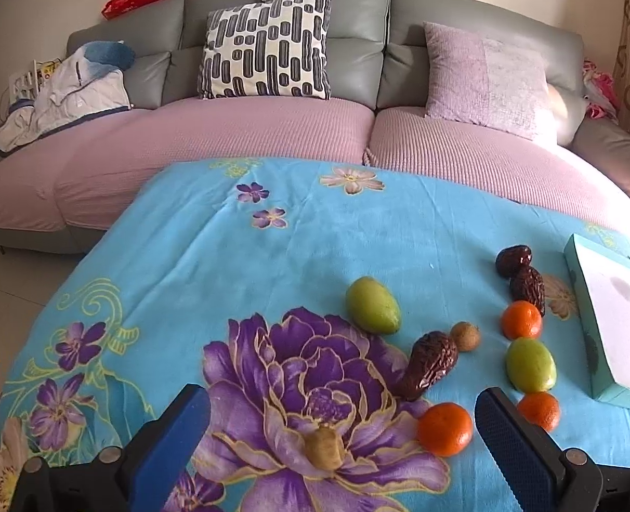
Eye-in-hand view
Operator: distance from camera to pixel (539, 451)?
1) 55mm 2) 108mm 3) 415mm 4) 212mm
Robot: 1)
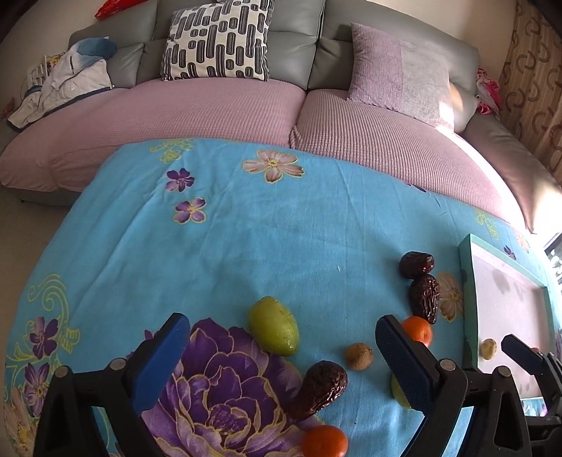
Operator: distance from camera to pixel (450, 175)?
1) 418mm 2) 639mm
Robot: 1)
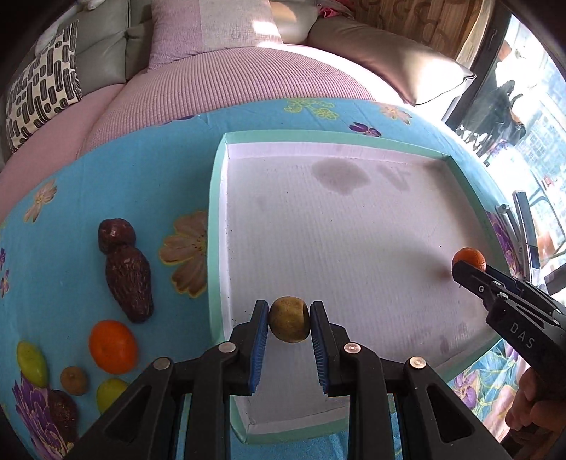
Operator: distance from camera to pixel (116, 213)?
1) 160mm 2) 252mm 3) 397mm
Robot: 1)
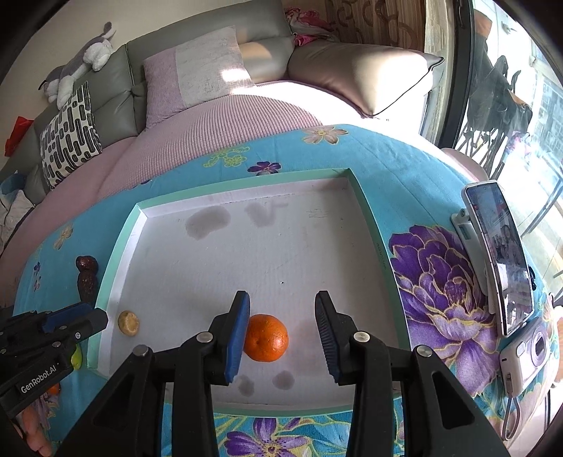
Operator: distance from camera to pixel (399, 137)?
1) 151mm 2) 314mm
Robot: 2)
